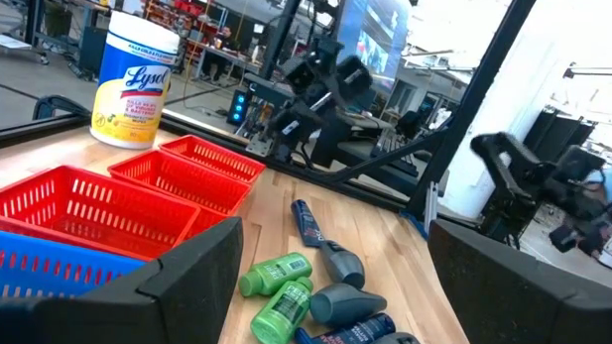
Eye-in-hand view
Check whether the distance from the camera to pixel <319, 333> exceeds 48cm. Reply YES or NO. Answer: NO
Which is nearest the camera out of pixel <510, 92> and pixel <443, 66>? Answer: pixel <510, 92>
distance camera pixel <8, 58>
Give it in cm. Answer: 265.2cm
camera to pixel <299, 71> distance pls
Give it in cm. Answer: 55.0cm
